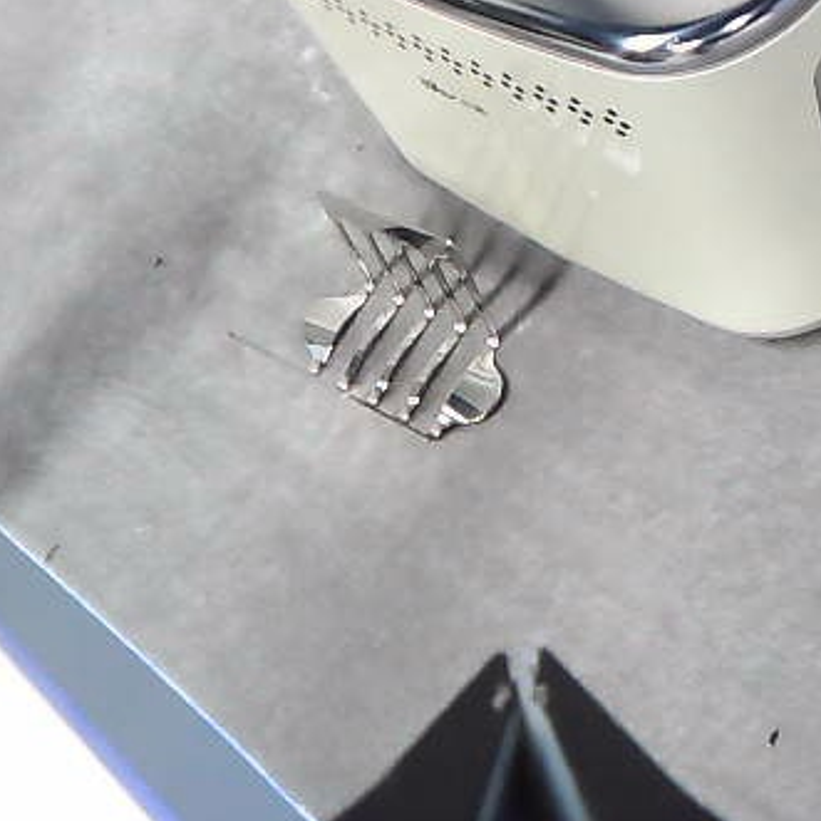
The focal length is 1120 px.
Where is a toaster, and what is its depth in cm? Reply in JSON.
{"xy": [703, 75], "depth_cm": 29.2}
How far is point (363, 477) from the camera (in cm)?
48.8
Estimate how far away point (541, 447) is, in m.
0.46
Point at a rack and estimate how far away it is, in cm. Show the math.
Location: (410, 321)
Endpoints: (375, 410), (436, 237)
Size in pixels = √((436 − 375)² + (410 − 237)²) = 183 px
Actual size ≈ 8.5 cm
Distance = focal length × actual size ÷ size in pixels = 1120 × 8.5 ÷ 183 = 52.0 cm
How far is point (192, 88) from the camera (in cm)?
61.5
